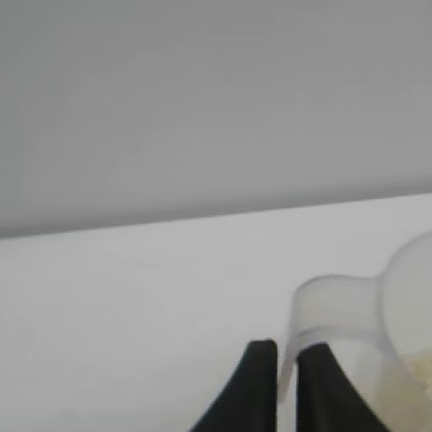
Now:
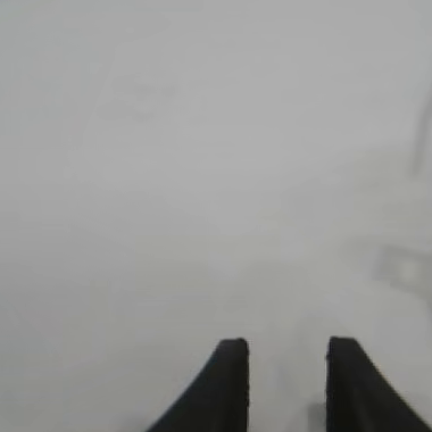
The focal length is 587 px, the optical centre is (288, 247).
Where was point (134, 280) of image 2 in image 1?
out of view
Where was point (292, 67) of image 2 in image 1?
out of view
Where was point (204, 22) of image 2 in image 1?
[11, 373]
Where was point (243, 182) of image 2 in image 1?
out of view
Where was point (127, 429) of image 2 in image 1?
out of view
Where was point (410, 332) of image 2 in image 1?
out of view
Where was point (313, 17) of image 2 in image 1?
[156, 360]
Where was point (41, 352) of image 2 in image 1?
out of view
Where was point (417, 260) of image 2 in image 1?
out of view
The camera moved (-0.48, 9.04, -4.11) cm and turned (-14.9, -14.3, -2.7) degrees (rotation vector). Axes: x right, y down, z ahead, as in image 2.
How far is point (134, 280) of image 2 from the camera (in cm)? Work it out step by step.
Match in image 1: out of view, so can't triangulate
Depth ≈ 19.1 cm
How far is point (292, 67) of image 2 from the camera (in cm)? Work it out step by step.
Match in image 1: out of view, so can't triangulate
Depth ≈ 25.5 cm
